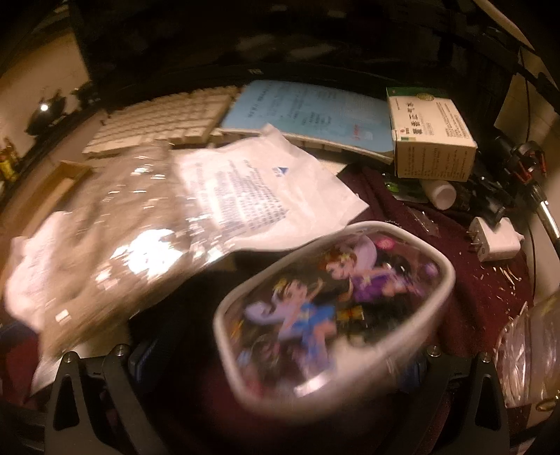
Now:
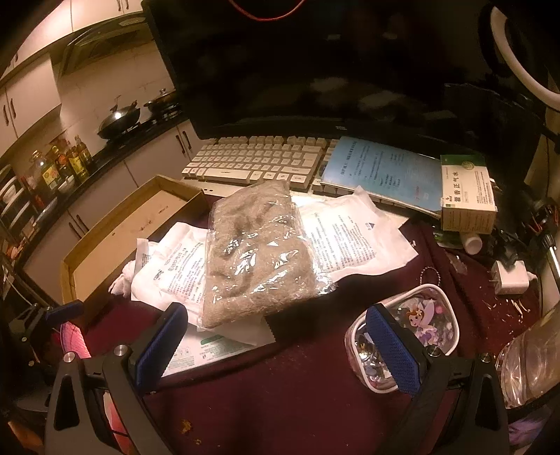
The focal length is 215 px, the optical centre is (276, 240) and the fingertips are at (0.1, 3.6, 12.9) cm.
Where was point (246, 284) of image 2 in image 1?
[89, 276]
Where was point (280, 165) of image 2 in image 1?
[177, 122]
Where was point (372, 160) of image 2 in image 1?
[292, 99]
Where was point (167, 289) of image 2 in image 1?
[29, 295]
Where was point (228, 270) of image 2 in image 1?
[72, 261]
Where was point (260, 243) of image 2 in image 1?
[115, 217]
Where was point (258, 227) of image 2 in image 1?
[115, 196]
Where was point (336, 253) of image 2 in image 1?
[216, 216]
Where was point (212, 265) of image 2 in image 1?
[58, 258]
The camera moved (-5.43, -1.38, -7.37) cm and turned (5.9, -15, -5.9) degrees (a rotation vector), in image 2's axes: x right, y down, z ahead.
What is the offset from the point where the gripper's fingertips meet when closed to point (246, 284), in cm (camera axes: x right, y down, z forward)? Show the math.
Same point in image 1: (89, 276)
Lens distortion: too large to triangulate
Depth by eye ≈ 16.4 cm
Right of the camera = (x − centre x) × depth / focal length = (246 − 276) × 16.4 / 215 = -2.3 cm
Down from the camera = (y − centre y) × depth / focal length = (284 − 240) × 16.4 / 215 = 3.4 cm
From the fingertips = (right, down, depth) − fingertips = (-2.3, 3.4, 16.4) − (0.1, 3.6, 12.9) = (-2.4, -0.2, 3.5) cm
Would closing now pinch that exact spot? no
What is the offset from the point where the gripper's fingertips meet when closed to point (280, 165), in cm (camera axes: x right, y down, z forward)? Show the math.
Same point in image 1: (177, 122)
Lens distortion: too large to triangulate
Depth by eye ≈ 33.9 cm
Right of the camera ≈ 0.6 cm
Down from the camera ≈ -12.3 cm
From the fingertips = (right, down, depth) − fingertips = (0.6, -12.3, 33.9) − (0.1, 3.6, 12.9) = (0.5, -15.9, 21.0) cm
Would closing now pinch that exact spot? no
